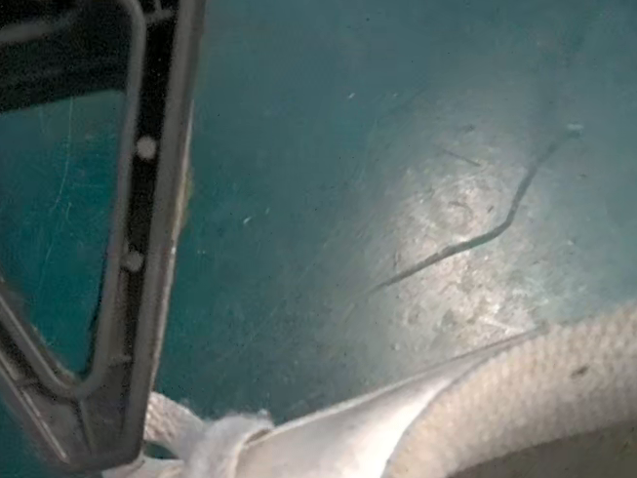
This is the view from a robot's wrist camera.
> Which one is less deep in the scene, the spot at <77, 16> or the spot at <460, 146>? Answer in a sentence.
Depth-wise, of the spot at <77, 16> and the spot at <460, 146>, the nearer is the spot at <77, 16>.
> I need the actual distance from the spot at <77, 16> to the spot at <385, 449>, not the on-screen one. Measure in metres. Answer in a sentence.
The spot at <77, 16> and the spot at <385, 449> sit about 0.069 meters from each other.
> Tell me the distance from the camera to the spot at <385, 449>. Measure in metres. Tell me briefly.
The spot at <385, 449> sits 0.097 meters from the camera.
> checking depth order, the spot at <126, 14> or the spot at <377, 296> nearer the camera? Answer in a sentence.
For the spot at <126, 14> versus the spot at <377, 296>, closer to the camera is the spot at <126, 14>.
> Need depth of the spot at <152, 60> from the camera. Measure in metres. Answer in a sentence.
The estimated depth of the spot at <152, 60> from the camera is 0.094 meters.
> How much is the distance from the spot at <377, 296> to the spot at <152, 60> in metres? Answer in a sentence.
distance from the spot at <377, 296> to the spot at <152, 60> is roughly 0.124 meters
> What's the depth of the spot at <408, 19> in this frame in metres? Answer in a sentence.
The camera's distance to the spot at <408, 19> comes out to 0.240 meters.
